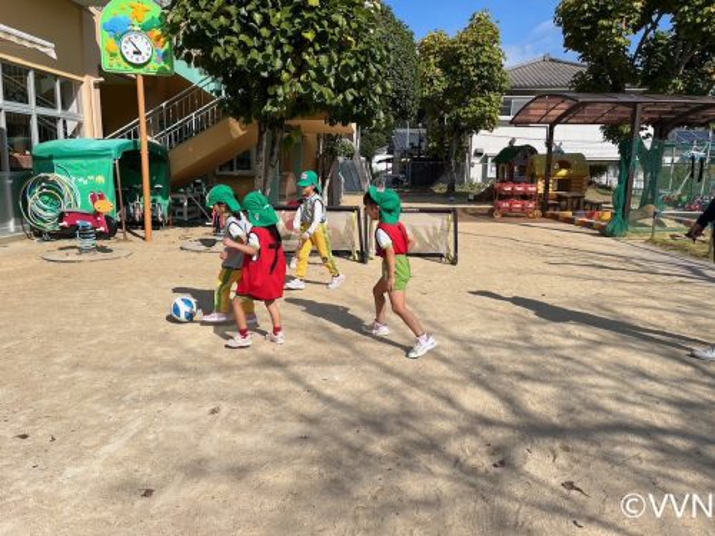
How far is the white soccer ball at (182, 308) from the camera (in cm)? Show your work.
Endpoints: (184, 294), (184, 322)
Real span ≈ 26.7 cm
Apparent span = 322 − 294 = 28 px
Focal length ≈ 580 px
Depth = focal length × real span / apparent span = 580 × 26.7 / 28 = 553.1 cm
